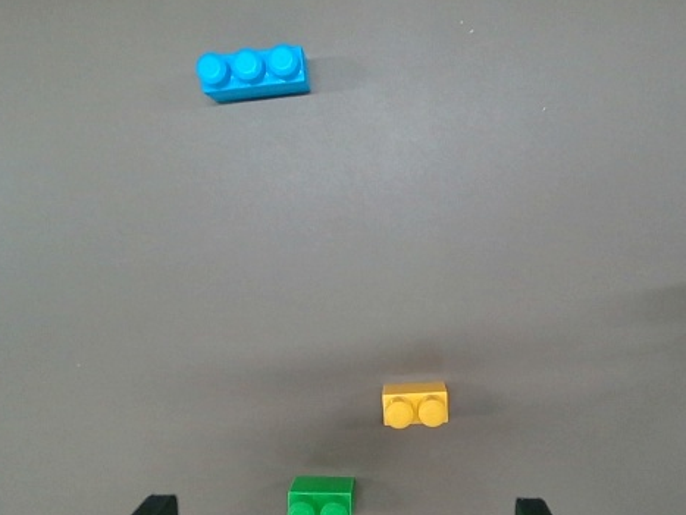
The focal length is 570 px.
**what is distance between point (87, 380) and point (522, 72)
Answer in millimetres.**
533 millimetres.

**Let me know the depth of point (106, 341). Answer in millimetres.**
594 millimetres.

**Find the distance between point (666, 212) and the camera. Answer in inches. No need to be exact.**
21 inches.

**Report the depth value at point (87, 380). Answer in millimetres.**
599 millimetres.

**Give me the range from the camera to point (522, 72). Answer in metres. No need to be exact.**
0.54 metres.

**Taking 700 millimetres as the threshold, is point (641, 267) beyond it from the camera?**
No.

